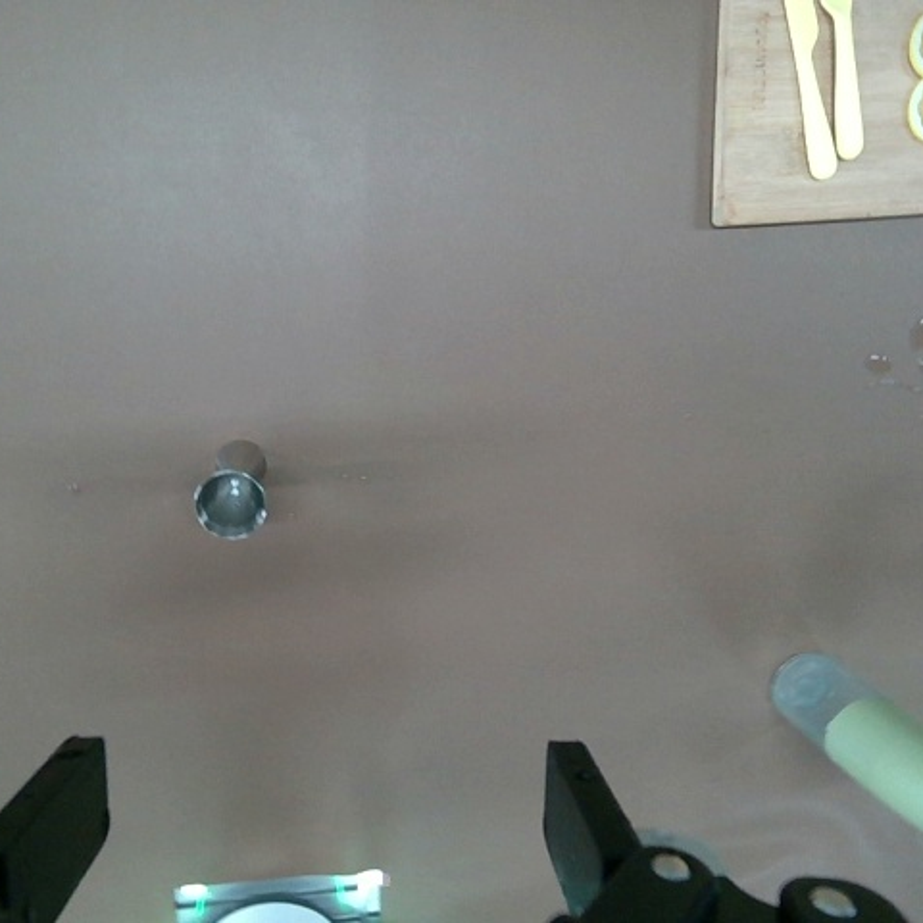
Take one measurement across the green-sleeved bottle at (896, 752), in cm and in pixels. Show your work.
Actual size ≈ 6.8 cm
Edges: (868, 790), (918, 724)
Apparent size = √((918 - 868)² + (790 - 724)²) = 83 px
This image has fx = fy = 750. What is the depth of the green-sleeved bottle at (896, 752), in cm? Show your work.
Depth = focal length · actual size / apparent size = 750 · 6.8 / 83 = 61.4 cm
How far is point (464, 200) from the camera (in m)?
0.576
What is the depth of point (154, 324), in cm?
57.1
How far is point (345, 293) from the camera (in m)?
0.583
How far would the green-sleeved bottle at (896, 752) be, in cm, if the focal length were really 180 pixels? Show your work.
Depth = focal length · actual size / apparent size = 180 · 6.8 / 83 = 14.7 cm
